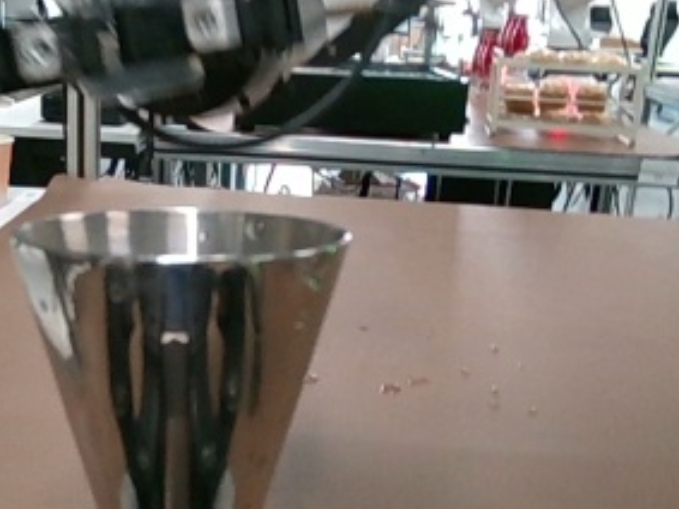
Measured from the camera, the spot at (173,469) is 117 millimeters away.
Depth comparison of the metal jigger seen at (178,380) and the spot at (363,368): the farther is the spot at (363,368).
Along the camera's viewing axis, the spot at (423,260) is 1041 millimeters out.
